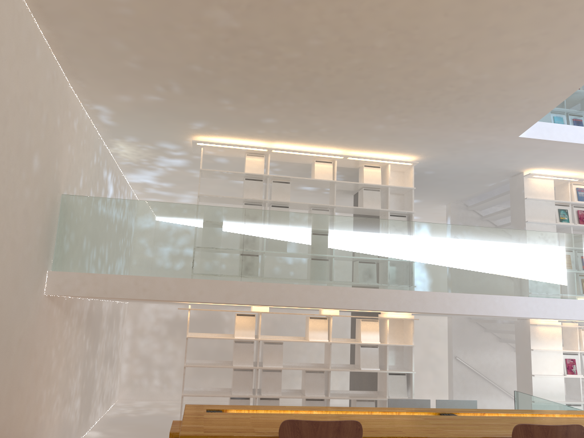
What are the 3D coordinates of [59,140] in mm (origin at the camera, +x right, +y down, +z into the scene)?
(-2217, -752, 4813)

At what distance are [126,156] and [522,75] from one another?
5284 millimetres

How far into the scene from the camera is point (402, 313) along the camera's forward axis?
6547 millimetres

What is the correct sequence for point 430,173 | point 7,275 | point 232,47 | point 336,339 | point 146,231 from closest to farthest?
1. point 7,275
2. point 232,47
3. point 146,231
4. point 336,339
5. point 430,173

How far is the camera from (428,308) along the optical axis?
17.5ft

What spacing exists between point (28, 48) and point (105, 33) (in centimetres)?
60

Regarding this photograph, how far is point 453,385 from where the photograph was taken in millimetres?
8731

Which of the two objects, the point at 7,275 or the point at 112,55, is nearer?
the point at 7,275

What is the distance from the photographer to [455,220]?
9.28 metres

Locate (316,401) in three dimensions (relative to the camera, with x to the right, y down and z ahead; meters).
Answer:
(0.31, 2.25, 6.22)

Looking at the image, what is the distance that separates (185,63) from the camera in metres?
4.60

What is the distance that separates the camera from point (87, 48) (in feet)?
14.4

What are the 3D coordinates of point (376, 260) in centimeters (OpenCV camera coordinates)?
(90, 45, 544)

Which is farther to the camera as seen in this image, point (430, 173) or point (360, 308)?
point (430, 173)

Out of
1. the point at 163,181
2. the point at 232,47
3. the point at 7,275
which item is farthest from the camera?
the point at 163,181

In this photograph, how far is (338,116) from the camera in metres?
5.53

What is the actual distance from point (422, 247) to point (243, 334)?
240 centimetres

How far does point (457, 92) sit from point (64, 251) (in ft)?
13.5

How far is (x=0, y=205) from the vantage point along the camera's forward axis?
3.59m

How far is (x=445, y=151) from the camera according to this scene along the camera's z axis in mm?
6520

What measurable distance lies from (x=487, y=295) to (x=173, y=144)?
4.28m

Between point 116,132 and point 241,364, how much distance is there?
10.7ft

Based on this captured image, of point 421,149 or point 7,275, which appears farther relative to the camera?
point 421,149
